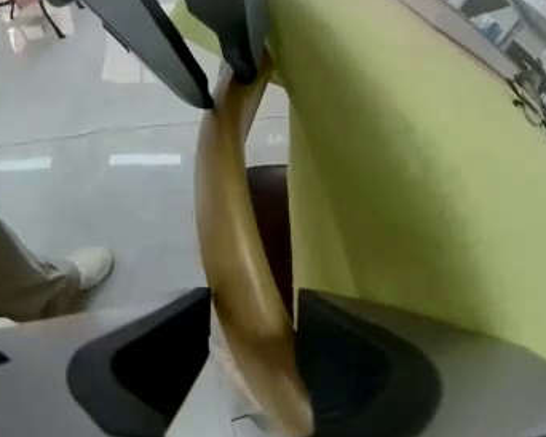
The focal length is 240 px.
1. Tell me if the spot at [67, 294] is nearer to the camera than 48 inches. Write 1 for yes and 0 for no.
1
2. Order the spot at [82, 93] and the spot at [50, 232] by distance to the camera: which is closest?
the spot at [50, 232]
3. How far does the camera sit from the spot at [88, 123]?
about 33.2 inches
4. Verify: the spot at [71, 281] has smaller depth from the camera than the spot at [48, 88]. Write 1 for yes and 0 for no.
1
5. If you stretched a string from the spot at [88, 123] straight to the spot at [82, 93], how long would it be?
about 9.2 inches
